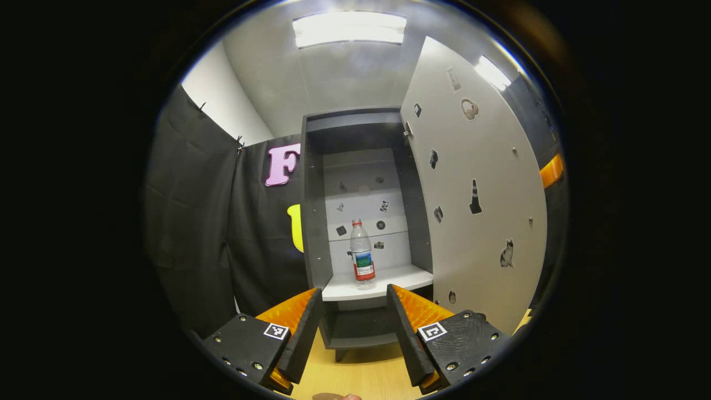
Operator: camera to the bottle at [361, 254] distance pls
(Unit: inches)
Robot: 21.4in
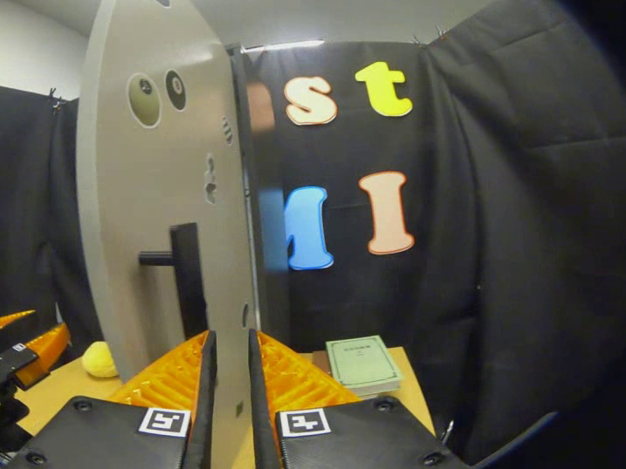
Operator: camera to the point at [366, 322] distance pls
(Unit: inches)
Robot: 39.2in
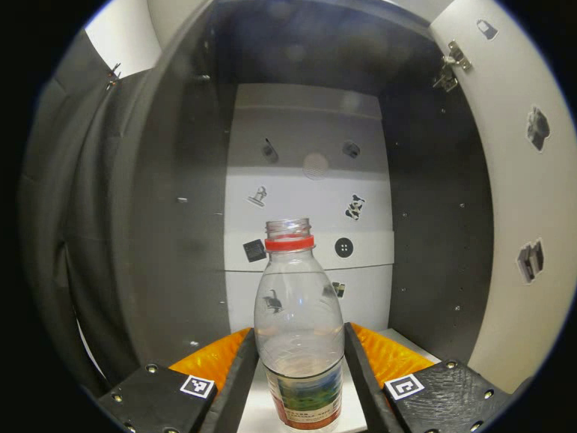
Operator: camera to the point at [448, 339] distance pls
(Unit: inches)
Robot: 10.1in
